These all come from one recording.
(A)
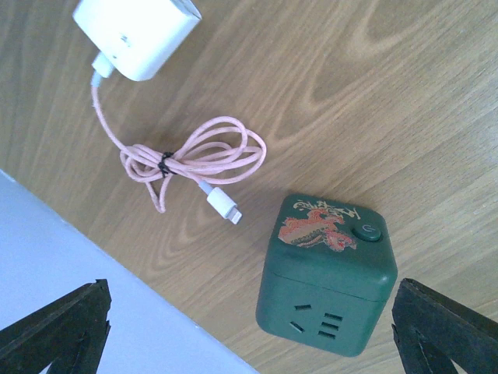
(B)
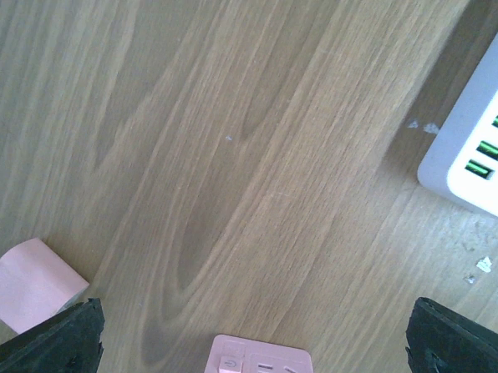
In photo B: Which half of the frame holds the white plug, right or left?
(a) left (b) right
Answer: (b)
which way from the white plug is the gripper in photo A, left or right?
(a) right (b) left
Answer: (a)
